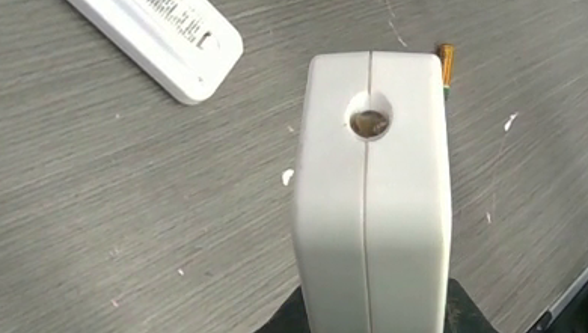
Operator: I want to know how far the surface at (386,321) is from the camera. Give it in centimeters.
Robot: The depth is 9.1 centimeters.
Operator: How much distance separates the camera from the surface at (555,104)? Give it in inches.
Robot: I'd say 22.1 inches.
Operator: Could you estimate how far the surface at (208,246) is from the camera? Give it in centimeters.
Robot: It's about 33.3 centimeters away.
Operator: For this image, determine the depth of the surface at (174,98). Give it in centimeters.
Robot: It's about 33.6 centimeters away.
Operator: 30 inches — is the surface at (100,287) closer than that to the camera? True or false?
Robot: true
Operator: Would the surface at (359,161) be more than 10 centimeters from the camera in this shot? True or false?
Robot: false
